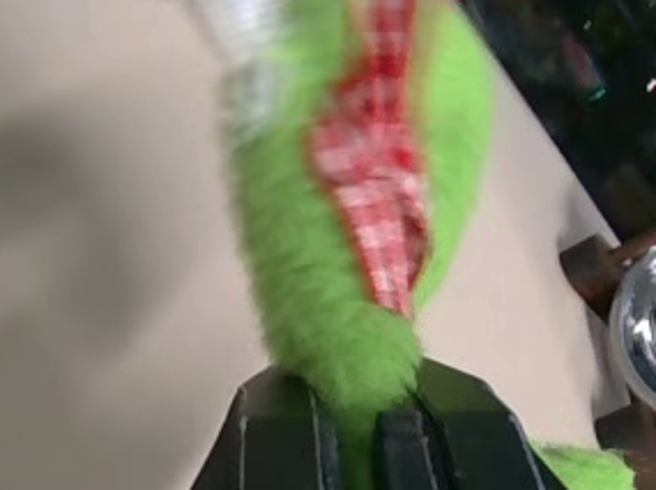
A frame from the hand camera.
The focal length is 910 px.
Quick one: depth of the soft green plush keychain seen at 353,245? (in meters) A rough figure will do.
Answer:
0.09 meters
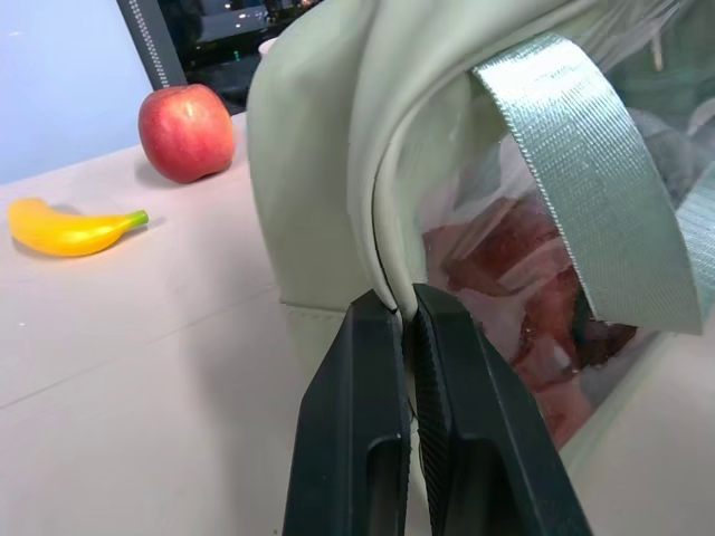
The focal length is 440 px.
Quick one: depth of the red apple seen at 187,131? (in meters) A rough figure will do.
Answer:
0.40 meters
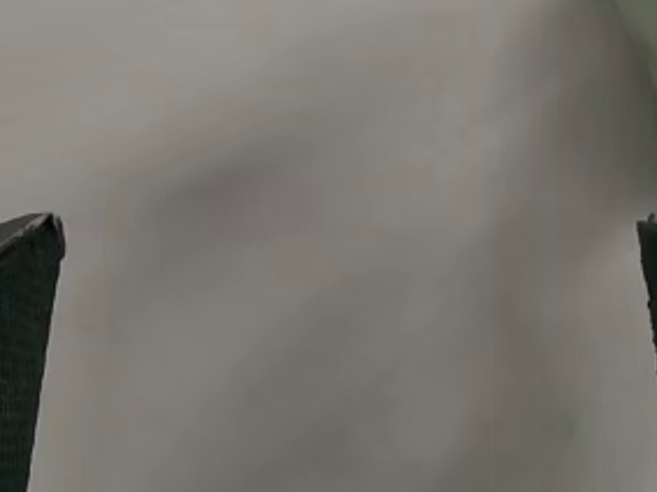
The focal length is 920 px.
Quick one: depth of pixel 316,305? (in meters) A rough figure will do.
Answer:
0.16 meters
